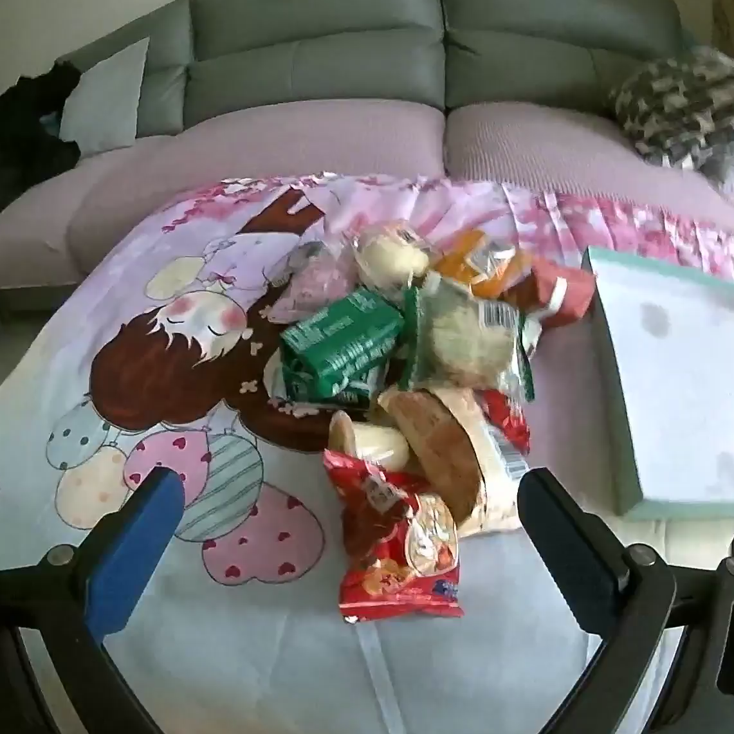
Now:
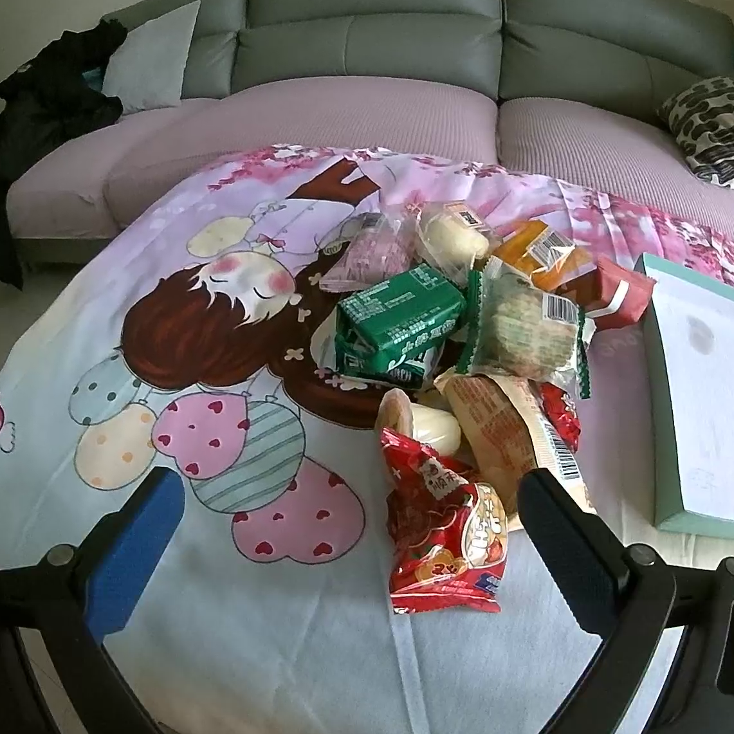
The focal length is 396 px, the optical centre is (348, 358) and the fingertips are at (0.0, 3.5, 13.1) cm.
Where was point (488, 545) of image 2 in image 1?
[436, 552]
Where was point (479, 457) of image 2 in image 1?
[428, 468]
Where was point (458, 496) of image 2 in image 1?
[399, 508]
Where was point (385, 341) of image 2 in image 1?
[324, 368]
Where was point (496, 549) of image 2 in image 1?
[445, 556]
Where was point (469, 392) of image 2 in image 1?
[411, 408]
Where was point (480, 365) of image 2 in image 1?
[422, 380]
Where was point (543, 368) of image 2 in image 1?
[485, 376]
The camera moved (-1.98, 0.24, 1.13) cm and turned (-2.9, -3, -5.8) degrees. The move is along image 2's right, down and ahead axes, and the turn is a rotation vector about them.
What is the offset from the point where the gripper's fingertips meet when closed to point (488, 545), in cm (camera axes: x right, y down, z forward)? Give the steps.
Same point in image 1: (436, 552)
Lens distortion: too large to triangulate
Depth by eye ~ 13.6 cm
Right of the camera ~ 5.5 cm
Down from the camera ~ 7.3 cm
From the fingertips = (right, down, depth) - fingertips = (5.5, 7.3, 13.6) - (0.0, 3.5, 13.1) = (5.5, 3.8, 0.5) cm
Would the fingertips close on that exact spot? no
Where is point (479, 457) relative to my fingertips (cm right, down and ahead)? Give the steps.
Same point in image 1: (428, 468)
Lens distortion: too large to triangulate
Depth by eye ~ 19.0 cm
Right of the camera ~ 6.7 cm
Down from the camera ~ 5.0 cm
From the fingertips = (right, down, depth) - fingertips = (6.7, 5.0, 19.0) - (0.0, 3.5, 13.1) = (6.7, 1.5, 5.9) cm
Would the fingertips close on that exact spot? no
